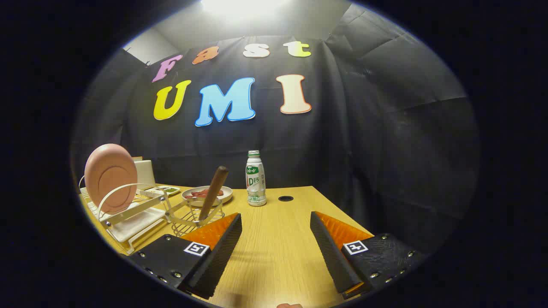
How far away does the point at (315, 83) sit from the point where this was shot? 68.3 cm from the camera.
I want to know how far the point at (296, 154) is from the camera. About 68.9 cm.
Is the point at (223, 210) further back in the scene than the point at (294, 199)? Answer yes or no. No.
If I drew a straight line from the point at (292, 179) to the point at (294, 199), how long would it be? Looks like 24.2 cm.
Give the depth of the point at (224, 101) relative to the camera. Maybe 66.4 cm.
